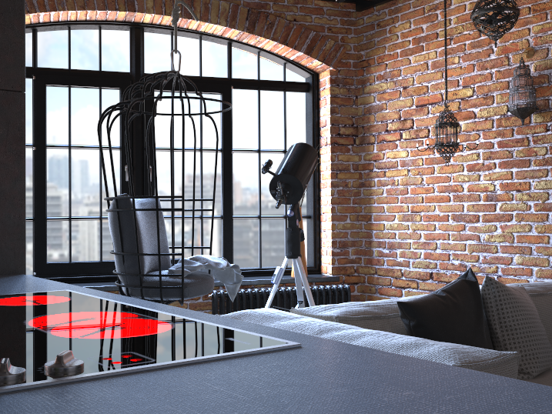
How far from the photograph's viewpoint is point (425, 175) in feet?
15.9

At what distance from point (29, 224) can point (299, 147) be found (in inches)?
1522

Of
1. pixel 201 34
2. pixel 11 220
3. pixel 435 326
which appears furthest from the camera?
pixel 201 34

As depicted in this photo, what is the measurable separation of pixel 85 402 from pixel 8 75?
58.0 inches

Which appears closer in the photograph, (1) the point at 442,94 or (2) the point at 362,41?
(1) the point at 442,94

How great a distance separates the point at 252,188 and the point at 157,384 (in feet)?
139

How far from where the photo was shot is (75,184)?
135 feet

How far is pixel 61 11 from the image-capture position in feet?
14.9

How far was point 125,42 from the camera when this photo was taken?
41.9 metres

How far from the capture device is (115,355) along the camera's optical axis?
0.75 metres

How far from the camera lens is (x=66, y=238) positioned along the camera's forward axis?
40.8m

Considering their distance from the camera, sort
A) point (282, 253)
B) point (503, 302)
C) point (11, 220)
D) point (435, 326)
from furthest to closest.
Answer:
1. point (282, 253)
2. point (503, 302)
3. point (435, 326)
4. point (11, 220)

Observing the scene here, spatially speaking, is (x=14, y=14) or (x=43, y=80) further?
(x=43, y=80)

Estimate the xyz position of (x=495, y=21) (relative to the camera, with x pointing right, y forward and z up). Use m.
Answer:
(1.27, 3.99, 1.07)

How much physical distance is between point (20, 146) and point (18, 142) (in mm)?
12

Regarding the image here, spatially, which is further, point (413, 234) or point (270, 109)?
point (270, 109)

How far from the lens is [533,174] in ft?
13.7

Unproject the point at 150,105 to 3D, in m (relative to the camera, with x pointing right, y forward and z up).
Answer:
(-0.94, 5.05, 0.75)

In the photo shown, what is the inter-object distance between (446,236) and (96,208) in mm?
38609

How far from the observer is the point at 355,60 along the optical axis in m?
5.36

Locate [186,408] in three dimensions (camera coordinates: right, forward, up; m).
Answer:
(-0.07, 0.56, -0.17)

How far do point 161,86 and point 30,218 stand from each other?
2060 mm

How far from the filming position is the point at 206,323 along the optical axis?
972mm
